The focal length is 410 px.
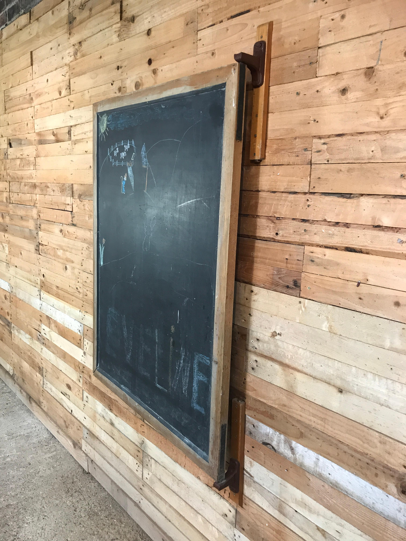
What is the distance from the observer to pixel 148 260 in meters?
1.85

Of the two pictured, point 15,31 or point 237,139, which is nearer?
point 237,139

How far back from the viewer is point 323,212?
1.30 meters

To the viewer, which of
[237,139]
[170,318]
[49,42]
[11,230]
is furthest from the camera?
[11,230]

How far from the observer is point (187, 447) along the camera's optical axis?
1717 mm

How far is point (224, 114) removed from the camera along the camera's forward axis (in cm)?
140

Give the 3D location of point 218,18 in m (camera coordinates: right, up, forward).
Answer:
(0.06, 0.96, 1.57)

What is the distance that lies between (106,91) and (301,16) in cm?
120

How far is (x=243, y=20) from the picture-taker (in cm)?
147

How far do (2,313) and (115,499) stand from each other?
84.1 inches

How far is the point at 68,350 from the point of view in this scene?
9.16ft

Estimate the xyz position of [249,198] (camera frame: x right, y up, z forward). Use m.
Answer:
(0.17, 0.27, 1.52)

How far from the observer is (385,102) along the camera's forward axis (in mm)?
1143

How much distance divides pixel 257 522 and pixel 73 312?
1.66 meters

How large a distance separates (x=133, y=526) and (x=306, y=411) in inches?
60.4

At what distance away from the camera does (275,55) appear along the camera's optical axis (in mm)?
1391

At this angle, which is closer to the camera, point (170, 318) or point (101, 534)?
point (170, 318)

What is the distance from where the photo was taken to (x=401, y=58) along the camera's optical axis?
1.10 m

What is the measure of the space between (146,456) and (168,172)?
149cm

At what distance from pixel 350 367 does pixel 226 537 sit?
1.06 meters

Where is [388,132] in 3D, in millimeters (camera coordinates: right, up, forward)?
(517, 385, 1143)

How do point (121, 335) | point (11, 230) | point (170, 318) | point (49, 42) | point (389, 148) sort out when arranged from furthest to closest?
point (11, 230) → point (49, 42) → point (121, 335) → point (170, 318) → point (389, 148)

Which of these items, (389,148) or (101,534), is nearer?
(389,148)
